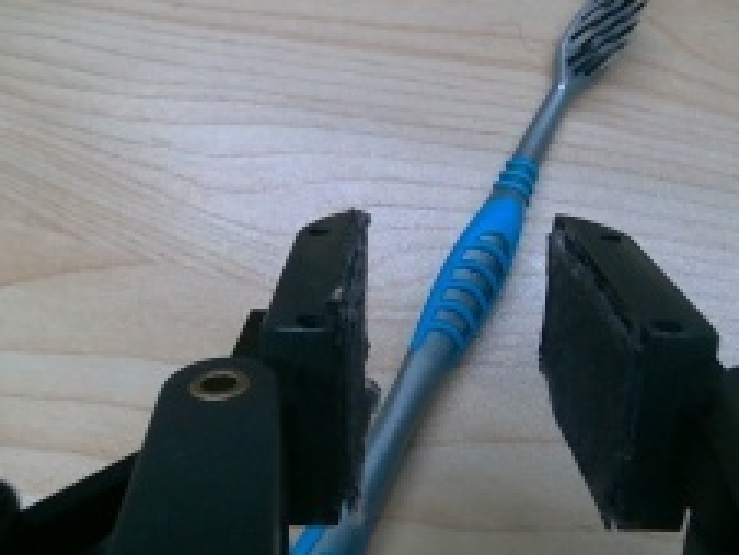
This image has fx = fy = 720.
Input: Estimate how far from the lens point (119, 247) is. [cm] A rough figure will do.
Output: I'd say 17 cm.
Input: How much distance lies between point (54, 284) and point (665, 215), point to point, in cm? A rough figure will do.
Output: Looks like 14 cm.
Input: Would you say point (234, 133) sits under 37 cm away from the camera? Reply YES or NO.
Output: YES
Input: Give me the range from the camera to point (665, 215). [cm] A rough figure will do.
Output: 16 cm from the camera.
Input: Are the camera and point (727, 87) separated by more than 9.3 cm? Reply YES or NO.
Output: YES
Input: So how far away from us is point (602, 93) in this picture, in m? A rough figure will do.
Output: 0.17 m or so.
